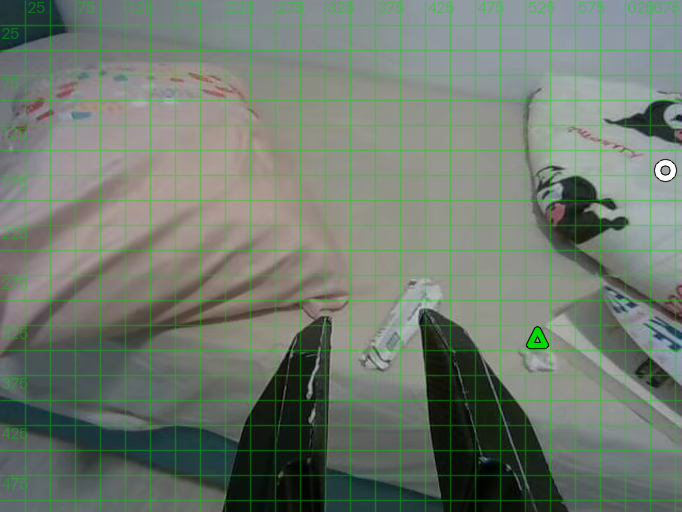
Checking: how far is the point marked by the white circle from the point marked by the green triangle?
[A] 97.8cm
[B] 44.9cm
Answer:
[B]
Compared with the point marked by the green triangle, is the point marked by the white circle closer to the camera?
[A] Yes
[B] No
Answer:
[B]
